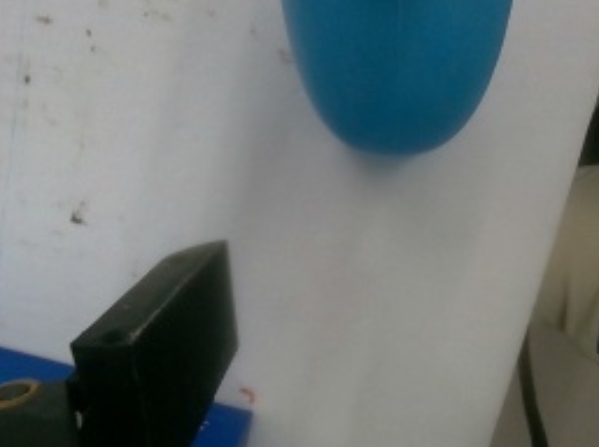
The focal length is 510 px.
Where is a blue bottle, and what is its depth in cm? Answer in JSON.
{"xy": [397, 38], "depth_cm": 9.9}
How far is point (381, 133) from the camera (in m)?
0.121
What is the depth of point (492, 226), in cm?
27.6
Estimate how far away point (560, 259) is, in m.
0.417
